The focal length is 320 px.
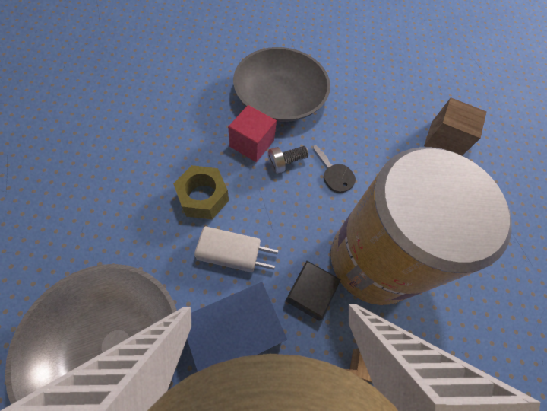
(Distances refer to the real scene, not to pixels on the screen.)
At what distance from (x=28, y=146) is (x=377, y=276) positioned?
314 mm

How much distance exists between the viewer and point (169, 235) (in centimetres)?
26.5

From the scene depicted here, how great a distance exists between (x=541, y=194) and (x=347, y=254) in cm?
22.7

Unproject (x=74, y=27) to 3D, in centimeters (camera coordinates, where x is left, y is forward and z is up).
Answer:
(22.2, 36.1, 19.8)

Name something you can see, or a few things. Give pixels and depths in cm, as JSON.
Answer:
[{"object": "bolt", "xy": [284, 157], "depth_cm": 28.7}, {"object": "bowl", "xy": [80, 323], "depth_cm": 22.9}, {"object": "charger", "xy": [230, 250], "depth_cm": 24.8}, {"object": "coin", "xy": [114, 339], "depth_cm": 22.4}, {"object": "block", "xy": [235, 327], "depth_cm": 20.1}, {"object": "nut", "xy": [197, 180], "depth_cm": 27.8}]

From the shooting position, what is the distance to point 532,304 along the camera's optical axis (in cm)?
26.3

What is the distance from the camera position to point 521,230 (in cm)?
29.1

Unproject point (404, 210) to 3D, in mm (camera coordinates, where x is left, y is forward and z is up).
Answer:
(-67, 166, -3)

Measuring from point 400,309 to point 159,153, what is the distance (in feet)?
0.805

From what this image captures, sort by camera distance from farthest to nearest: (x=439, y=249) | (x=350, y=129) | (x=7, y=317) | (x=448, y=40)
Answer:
(x=448, y=40)
(x=350, y=129)
(x=7, y=317)
(x=439, y=249)

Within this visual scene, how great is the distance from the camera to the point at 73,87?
1.064 feet

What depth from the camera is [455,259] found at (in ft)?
0.513

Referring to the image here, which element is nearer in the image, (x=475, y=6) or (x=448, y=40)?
(x=448, y=40)

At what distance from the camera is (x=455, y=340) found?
0.246 metres

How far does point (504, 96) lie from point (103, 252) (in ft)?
1.435

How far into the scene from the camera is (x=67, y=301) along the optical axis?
22.4 cm

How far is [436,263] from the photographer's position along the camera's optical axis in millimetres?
157

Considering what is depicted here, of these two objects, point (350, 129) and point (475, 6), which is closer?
point (350, 129)
